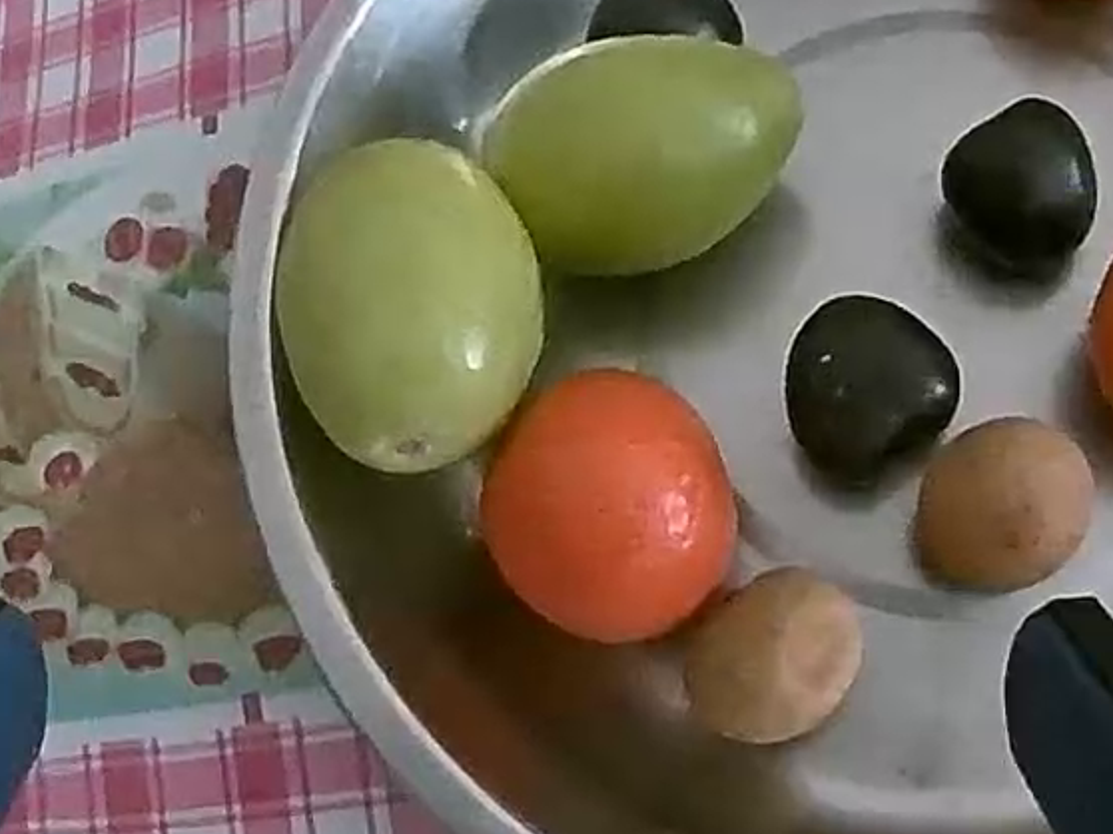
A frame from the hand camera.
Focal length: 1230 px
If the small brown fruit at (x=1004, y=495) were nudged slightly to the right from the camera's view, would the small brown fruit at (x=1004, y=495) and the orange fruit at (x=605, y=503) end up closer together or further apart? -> Further apart
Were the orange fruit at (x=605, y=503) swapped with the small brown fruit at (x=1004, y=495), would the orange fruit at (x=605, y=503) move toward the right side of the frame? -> Yes
